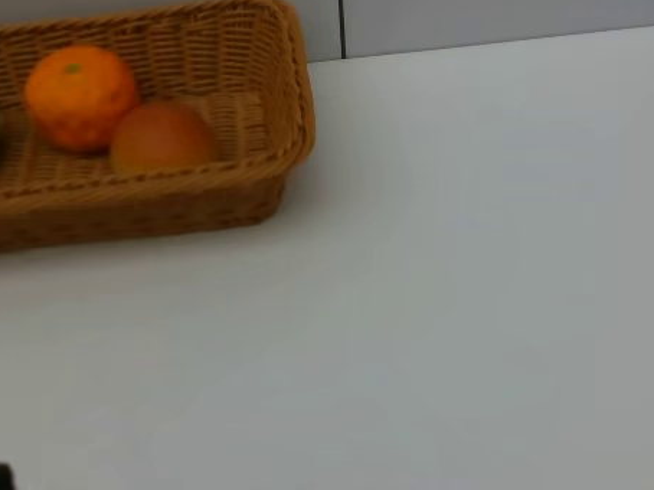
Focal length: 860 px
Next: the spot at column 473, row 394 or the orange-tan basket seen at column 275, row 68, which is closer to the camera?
the spot at column 473, row 394
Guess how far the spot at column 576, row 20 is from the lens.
664 mm
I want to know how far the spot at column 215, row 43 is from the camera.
623 mm
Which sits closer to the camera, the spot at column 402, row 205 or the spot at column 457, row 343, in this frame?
the spot at column 457, row 343
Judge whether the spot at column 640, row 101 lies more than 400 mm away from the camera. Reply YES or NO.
YES
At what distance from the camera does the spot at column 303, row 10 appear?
639 mm
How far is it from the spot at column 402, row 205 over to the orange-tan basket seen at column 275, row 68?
132 mm
